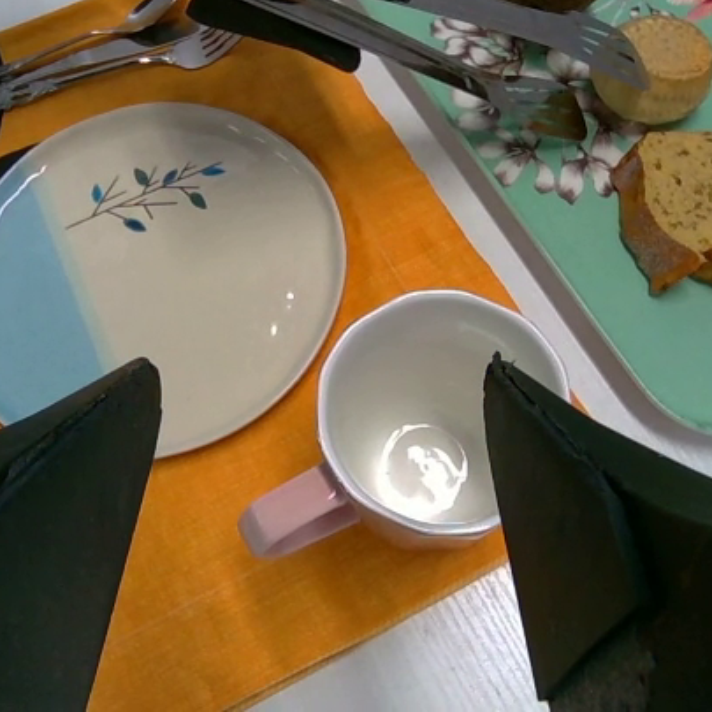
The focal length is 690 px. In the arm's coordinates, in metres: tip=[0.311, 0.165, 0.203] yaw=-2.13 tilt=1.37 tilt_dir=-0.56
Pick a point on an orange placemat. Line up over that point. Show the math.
Orange placemat: at (403, 220)
Going straight down, the gripper lands at: (332, 462)
Offset right in the picture ≈ 0.032 m
Offset up in the picture ≈ 0.156 m
Picture right, in the arm's axes = (cos(yaw), sin(yaw)) = (cos(-2.13), sin(-2.13)) = (-0.531, -0.848)
Picture up, in the arm's axes = (-sin(yaw), cos(yaw)) = (0.848, -0.531)
Move = offset right × picture right + offset up × picture up = 0.032 × (-0.531, -0.848) + 0.156 × (0.848, -0.531) = (0.115, -0.110) m
Goal = tip + move = (0.311, 0.165) + (0.115, -0.110) = (0.426, 0.055) m
Distance to move = √(0.115² + (-0.110)²) = 0.159 m
Already lined up (within 0.02 m)? 0.159 ≥ 0.02, so no
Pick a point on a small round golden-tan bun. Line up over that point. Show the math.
Small round golden-tan bun: at (667, 65)
Going straight down, the gripper lands at: (332, 462)
Offset right in the picture ≈ 0.178 m
Offset up in the picture ≈ 0.234 m
Picture right, in the arm's axes = (cos(yaw), sin(yaw)) = (cos(-2.13), sin(-2.13)) = (-0.531, -0.848)
Picture up, in the arm's axes = (-sin(yaw), cos(yaw)) = (0.848, -0.531)
Move = offset right × picture right + offset up × picture up = 0.178 × (-0.531, -0.848) + 0.234 × (0.848, -0.531) = (0.104, -0.275) m
Goal = tip + move = (0.311, 0.165) + (0.104, -0.275) = (0.415, -0.110) m
Distance to move = √(0.104² + (-0.275)²) = 0.294 m
Already lined up (within 0.02 m)? 0.294 ≥ 0.02, so no
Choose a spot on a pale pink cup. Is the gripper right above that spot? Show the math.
Pale pink cup: at (429, 415)
Going straight down, the gripper lands at: (332, 462)
Offset right in the picture ≈ 0.040 m
Offset up in the picture ≈ 0.043 m
Picture right, in the arm's axes = (cos(yaw), sin(yaw)) = (cos(-2.13), sin(-2.13)) = (-0.531, -0.848)
Picture up, in the arm's axes = (-sin(yaw), cos(yaw)) = (0.848, -0.531)
Move = offset right × picture right + offset up × picture up = 0.040 × (-0.531, -0.848) + 0.043 × (0.848, -0.531) = (0.015, -0.057) m
Goal = tip + move = (0.311, 0.165) + (0.015, -0.057) = (0.326, 0.108) m
Distance to move = √(0.015² + (-0.057)²) = 0.059 m
Lined up (within 0.02 m)? 0.059 ≥ 0.02, so no
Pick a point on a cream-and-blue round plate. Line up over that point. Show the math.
Cream-and-blue round plate: at (141, 273)
Going straight down, the gripper lands at: (332, 462)
Offset right in the picture ≈ -0.107 m
Offset up in the picture ≈ 0.125 m
Picture right, in the arm's axes = (cos(yaw), sin(yaw)) = (cos(-2.13), sin(-2.13)) = (-0.531, -0.848)
Picture up, in the arm's axes = (-sin(yaw), cos(yaw)) = (0.848, -0.531)
Move = offset right × picture right + offset up × picture up = -0.107 × (-0.531, -0.848) + 0.125 × (0.848, -0.531) = (0.163, 0.024) m
Goal = tip + move = (0.311, 0.165) + (0.163, 0.024) = (0.474, 0.189) m
Distance to move = √(0.163² + 0.024²) = 0.165 m
Already lined up (within 0.02 m)? 0.165 ≥ 0.02, so no
